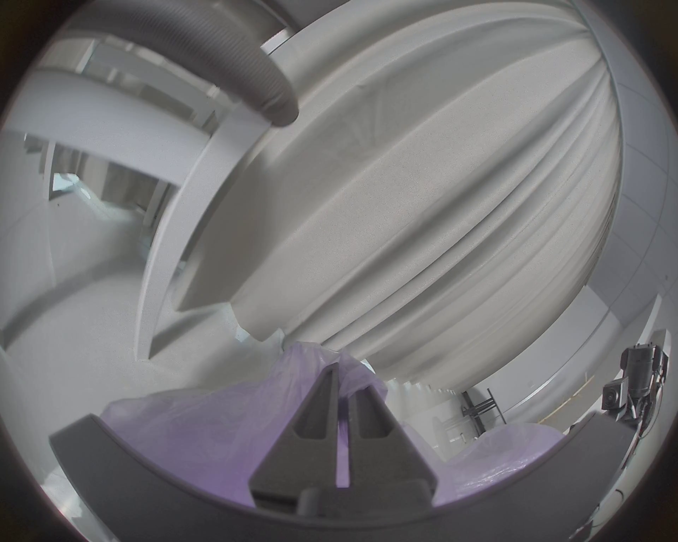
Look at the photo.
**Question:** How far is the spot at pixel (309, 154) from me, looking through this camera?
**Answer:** Close to 24.1 cm.

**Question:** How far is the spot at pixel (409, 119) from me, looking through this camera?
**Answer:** Close to 25.9 cm.

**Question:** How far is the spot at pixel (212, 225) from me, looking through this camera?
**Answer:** Close to 25.0 cm.

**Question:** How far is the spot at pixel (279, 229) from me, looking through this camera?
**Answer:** Close to 35.1 cm.

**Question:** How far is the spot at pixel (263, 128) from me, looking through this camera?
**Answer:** Close to 9.3 cm.

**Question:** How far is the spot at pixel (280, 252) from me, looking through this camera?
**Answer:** Close to 38.4 cm.

